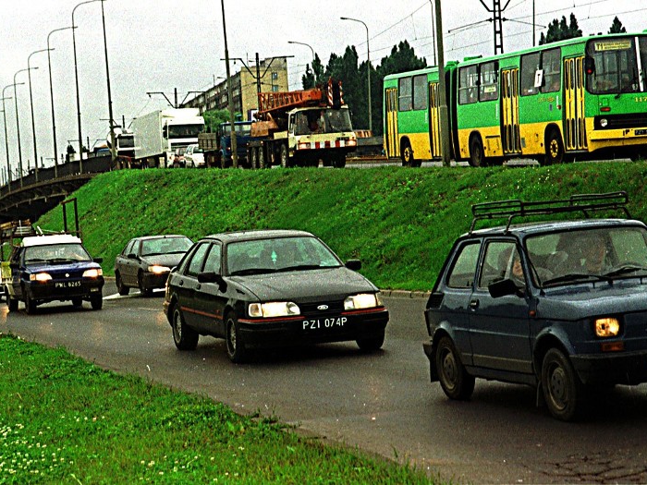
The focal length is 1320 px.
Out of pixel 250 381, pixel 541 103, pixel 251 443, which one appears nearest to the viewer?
pixel 251 443

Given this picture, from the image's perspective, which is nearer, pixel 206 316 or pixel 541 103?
pixel 206 316

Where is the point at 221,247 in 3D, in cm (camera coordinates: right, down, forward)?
(-124, 6, 1608)

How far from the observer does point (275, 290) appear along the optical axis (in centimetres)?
1464

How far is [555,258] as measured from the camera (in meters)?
9.90

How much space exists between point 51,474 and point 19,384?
5.53 metres

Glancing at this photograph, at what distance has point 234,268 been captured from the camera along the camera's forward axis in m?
15.7

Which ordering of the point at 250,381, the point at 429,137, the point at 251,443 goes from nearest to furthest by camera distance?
the point at 251,443 → the point at 250,381 → the point at 429,137

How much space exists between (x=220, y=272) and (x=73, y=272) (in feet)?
44.1

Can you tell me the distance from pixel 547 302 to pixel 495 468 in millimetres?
1906

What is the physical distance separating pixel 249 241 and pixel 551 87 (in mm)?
18430

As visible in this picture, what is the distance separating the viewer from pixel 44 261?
29.5 meters

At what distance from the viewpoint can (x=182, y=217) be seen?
58.1 meters

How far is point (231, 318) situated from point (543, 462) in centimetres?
744

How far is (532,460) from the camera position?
7985mm

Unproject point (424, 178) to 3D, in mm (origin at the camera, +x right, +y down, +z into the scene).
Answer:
(2852, -1797, 37092)

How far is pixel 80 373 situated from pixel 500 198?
1871cm

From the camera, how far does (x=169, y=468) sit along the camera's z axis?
8.14 metres

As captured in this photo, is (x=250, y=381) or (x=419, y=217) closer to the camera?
(x=250, y=381)

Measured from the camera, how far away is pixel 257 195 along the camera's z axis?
167ft

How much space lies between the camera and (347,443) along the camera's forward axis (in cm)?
904

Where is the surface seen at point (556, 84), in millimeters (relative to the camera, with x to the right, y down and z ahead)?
(5784, -3917, 32586)
